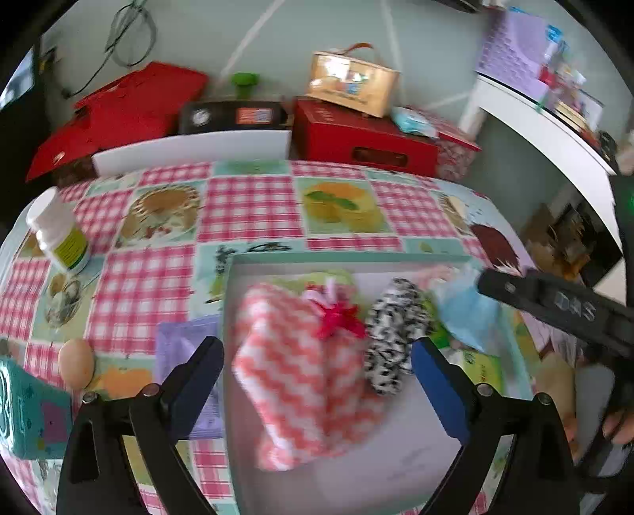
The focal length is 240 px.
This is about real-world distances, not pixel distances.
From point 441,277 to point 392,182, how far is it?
0.689 ft

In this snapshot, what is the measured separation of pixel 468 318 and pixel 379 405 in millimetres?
110

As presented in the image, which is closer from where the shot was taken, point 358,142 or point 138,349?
point 138,349

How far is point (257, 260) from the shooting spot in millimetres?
215

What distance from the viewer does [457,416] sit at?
0.062 meters

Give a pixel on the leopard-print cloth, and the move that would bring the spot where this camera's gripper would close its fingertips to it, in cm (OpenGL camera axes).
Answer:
[390,337], offset (5.0, -0.8, -2.2)

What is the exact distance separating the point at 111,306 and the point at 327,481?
252 mm

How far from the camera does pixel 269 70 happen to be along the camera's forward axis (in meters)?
0.477

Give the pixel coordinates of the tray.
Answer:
(396, 475)

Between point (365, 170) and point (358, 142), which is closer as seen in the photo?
point (365, 170)

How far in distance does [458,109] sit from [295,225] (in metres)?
0.805

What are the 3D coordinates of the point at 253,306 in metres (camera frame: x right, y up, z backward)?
(-0.047, -0.026, -0.178)

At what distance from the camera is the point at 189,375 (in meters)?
0.076

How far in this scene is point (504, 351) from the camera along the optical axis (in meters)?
0.210

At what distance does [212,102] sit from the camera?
30.7cm

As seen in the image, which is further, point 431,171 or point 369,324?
point 431,171

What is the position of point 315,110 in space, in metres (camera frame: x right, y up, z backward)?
(-0.001, 0.365, -0.459)

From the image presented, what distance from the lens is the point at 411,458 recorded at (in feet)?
0.482

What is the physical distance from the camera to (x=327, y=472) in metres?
0.136
